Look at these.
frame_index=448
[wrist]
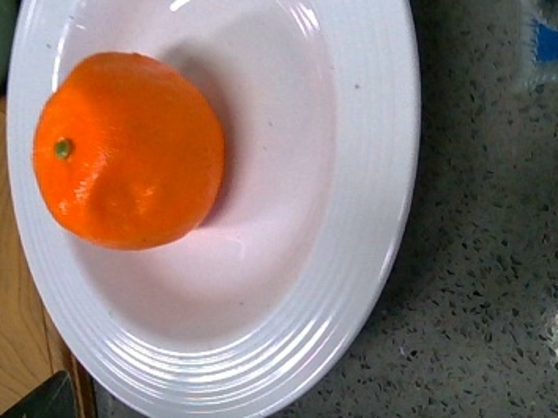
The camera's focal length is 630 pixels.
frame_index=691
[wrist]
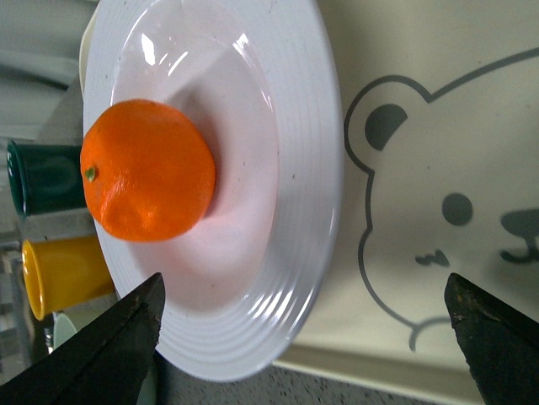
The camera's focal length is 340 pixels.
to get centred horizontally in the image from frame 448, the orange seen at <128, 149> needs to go right.
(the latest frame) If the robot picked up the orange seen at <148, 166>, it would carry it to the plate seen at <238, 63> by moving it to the right in the frame.
